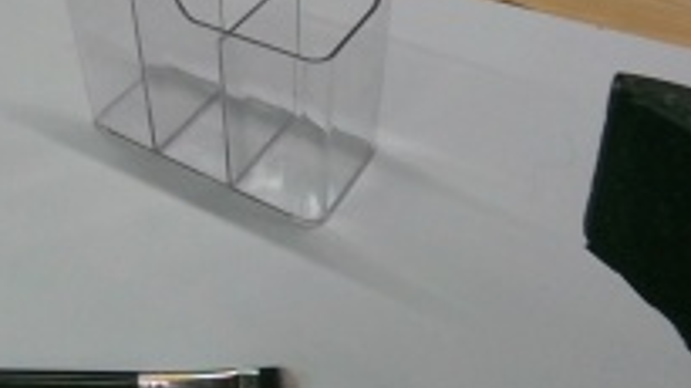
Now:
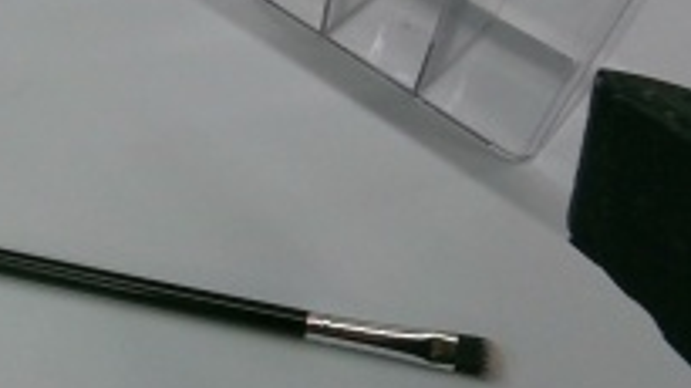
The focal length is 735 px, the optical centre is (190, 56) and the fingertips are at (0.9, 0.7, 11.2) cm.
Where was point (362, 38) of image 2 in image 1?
[188, 150]
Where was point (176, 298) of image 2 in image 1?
[34, 382]
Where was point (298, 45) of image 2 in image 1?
[135, 163]
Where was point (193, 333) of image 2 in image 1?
out of view
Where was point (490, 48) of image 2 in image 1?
[293, 142]
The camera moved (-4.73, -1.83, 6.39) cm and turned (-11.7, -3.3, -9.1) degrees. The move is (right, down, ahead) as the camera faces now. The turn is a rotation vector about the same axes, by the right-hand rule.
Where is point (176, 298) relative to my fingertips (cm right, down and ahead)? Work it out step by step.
Match in image 1: (34, 382)
Lens distortion: small
With the camera's turn undone = (34, 382) rotated by (11.7, 3.3, 9.1) degrees = (51, 190)
Shift in x = 51 - 176 = -125 px
Pixels from centre = 51 - 190 = -139 px
Depth = (focal length * move right - pixels from centre * move ahead) / shift = (735 * (-4.73) - (-139) * 6.39) / (-125) = (-3476.55 - (-888.21)) / (-125) = -2588.34 / (-125) = 20.7 cm
Right of the camera = (x - centre x) * depth / focal length = (176 - 190) * 20.7 / 735 = -0.4 cm
Down from the camera = (y - centre y) * depth / focal length = (298 - 56) * 20.7 / 735 = 6.8 cm
From the fingertips = (right, down, depth) - fingertips = (-0.4, 6.8, 20.7) - (0.9, 0.7, 11.2) = (-1.3, 6.1, 9.5) cm
If I closed now, would that point be between the fingertips? no
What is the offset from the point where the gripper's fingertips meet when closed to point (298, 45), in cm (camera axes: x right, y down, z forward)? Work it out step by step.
Match in image 1: (135, 163)
Lens distortion: small
With the camera's turn undone = (135, 163) rotated by (11.7, 3.3, 9.1) degrees = (173, 6)
Shift in x = 173 - 298 = -125 px
Pixels from centre = 173 - 190 = -17 px
Depth = (focal length * move right - pixels from centre * move ahead) / shift = (735 * (-4.73) - (-17) * 6.39) / (-125) = (-3476.55 - (-108.63)) / (-125) = -3367.92 / (-125) = 26.9 cm
Right of the camera = (x - centre x) * depth / focal length = (298 - 190) * 26.9 / 735 = 4.0 cm
Down from the camera = (y - centre y) * depth / focal length = (45 - 56) * 26.9 / 735 = -0.4 cm
From the fingertips = (right, down, depth) - fingertips = (4.0, -0.4, 26.9) - (0.9, 0.7, 11.2) = (3.1, -1.1, 15.7) cm
If I closed now, would that point be between the fingertips? no
